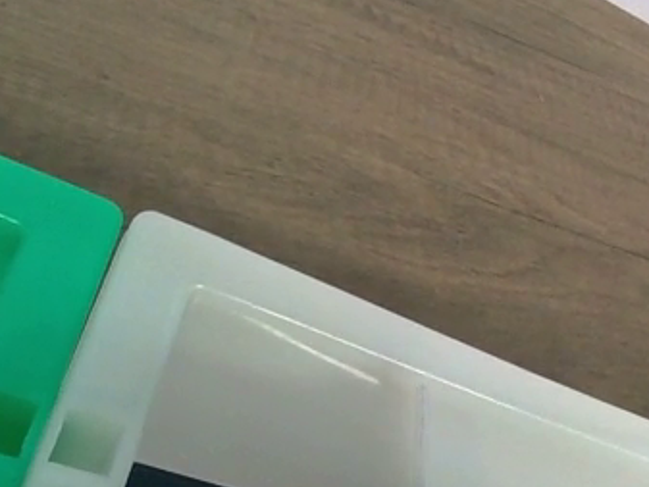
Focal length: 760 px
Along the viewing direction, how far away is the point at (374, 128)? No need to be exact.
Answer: around 265 mm
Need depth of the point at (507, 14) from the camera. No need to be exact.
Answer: around 343 mm
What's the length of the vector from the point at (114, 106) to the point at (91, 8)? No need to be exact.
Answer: around 35 mm
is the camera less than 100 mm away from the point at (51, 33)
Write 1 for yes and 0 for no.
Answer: 0
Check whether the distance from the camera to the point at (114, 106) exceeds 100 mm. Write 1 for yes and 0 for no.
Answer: 1
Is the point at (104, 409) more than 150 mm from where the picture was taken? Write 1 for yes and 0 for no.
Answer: 0
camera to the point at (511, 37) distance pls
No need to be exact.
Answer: around 335 mm
